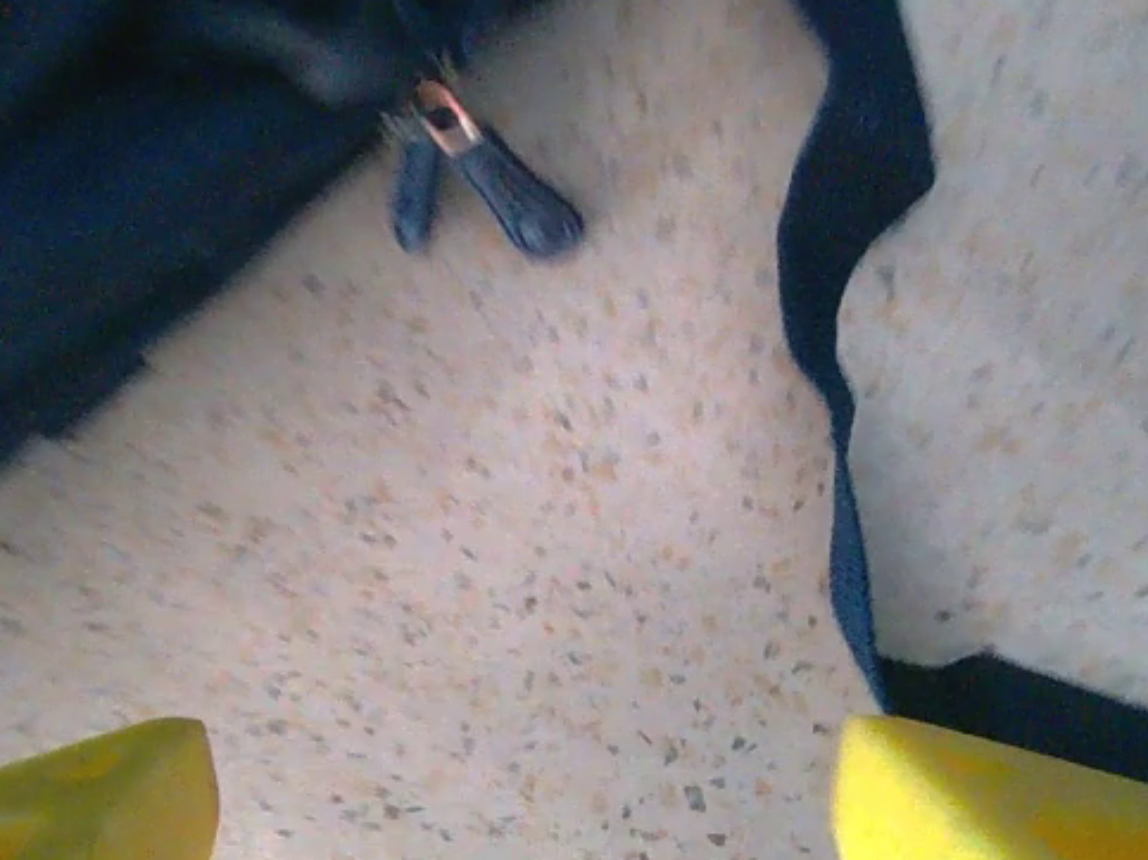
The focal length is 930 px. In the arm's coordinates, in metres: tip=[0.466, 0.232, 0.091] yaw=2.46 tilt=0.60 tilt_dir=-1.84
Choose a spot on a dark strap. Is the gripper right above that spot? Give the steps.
Dark strap: pixel (863, 172)
Going straight down, the gripper lands at: (636, 647)
Gap right in the picture ≈ 0.041 m
Gap up in the picture ≈ 0.081 m
Picture right, in the arm's axes = (cos(yaw), sin(yaw)) = (cos(2.46), sin(2.46)) = (-0.777, 0.630)
Picture up, in the arm's axes = (-sin(yaw), cos(yaw)) = (-0.630, -0.777)
Move = gap right × picture right + gap up × picture up = 0.041 × (-0.777, 0.630) + 0.081 × (-0.630, -0.777) = (-0.083, -0.037) m
New position = tip + move = (0.466, 0.232) + (-0.083, -0.037) = (0.383, 0.195) m
Distance to move = √((-0.083)² + (-0.037)²) = 0.091 m
Lined up (within 0.02 m)? 0.091 ≥ 0.02, so no
